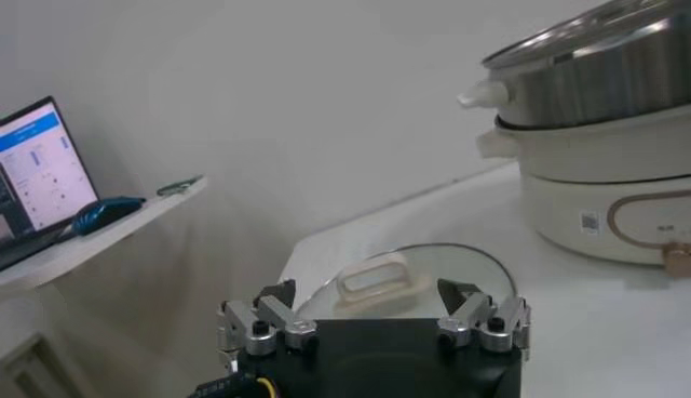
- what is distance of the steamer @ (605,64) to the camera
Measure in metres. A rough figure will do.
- Around 0.27 m.
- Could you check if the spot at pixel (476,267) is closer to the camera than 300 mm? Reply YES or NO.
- NO.
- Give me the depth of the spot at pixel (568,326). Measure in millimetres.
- 303 mm.
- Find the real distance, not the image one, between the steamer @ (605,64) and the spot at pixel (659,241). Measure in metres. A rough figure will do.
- Roughly 0.16 m.
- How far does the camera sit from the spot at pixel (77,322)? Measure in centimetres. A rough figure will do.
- Looks like 100 cm.
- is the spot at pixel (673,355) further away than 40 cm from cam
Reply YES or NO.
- NO.
